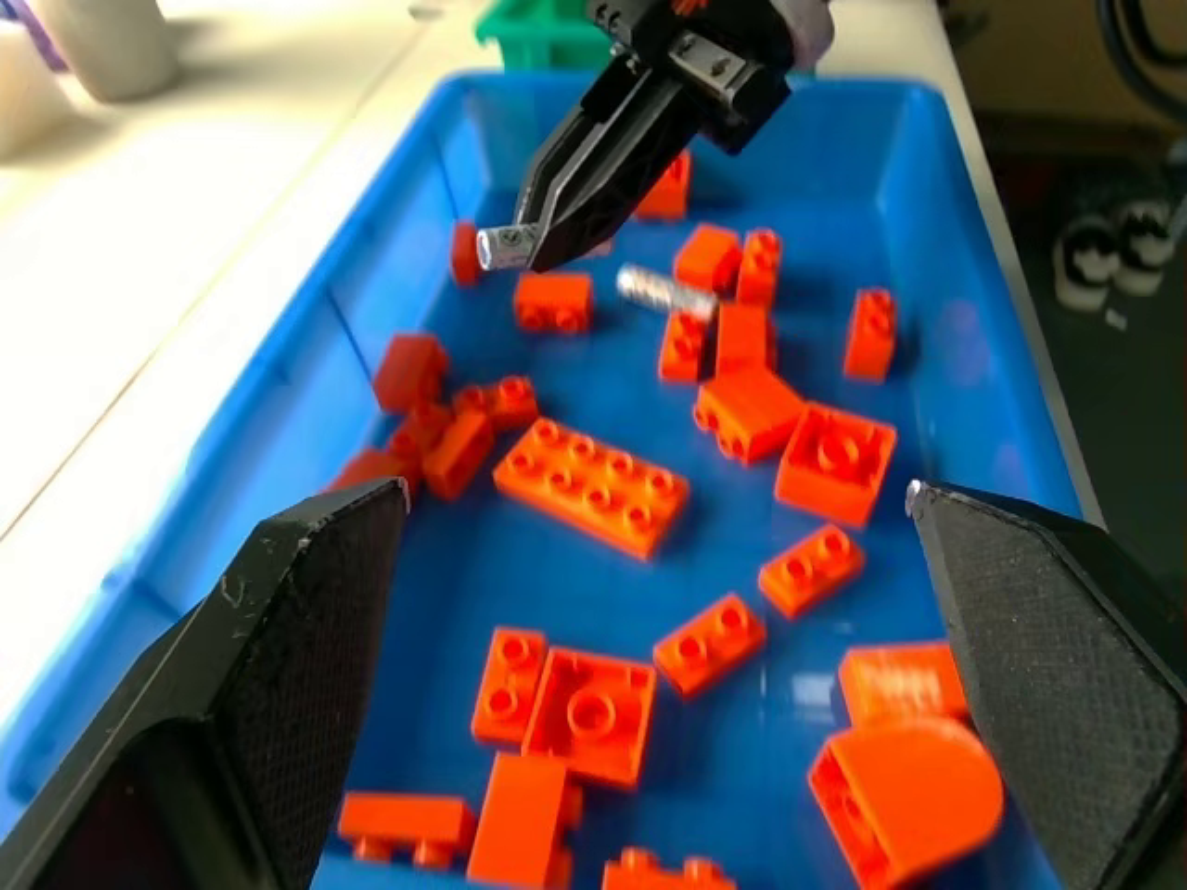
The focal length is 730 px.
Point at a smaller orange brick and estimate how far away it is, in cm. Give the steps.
Pixel: (826, 560)
Opposite edges: (769, 599), (853, 543)
Size in pixels = √((853 − 769)² + (599 − 543)²) = 101 px
Actual size ≈ 2.9 cm
Distance from the camera = focal length × actual size / size in pixels = 730 × 2.9 / 101 = 21.0 cm
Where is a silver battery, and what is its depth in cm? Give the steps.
Pixel: (650, 288)
Opposite edges: (618, 278), (714, 312)
Size in pixels = √((714 − 618)² + (312 − 278)²) = 102 px
Actual size ≈ 4.3 cm
Distance from the camera = focal length × actual size / size in pixels = 730 × 4.3 / 102 = 30.8 cm
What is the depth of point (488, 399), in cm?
25.8
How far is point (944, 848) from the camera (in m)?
0.149
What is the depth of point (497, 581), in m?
0.223
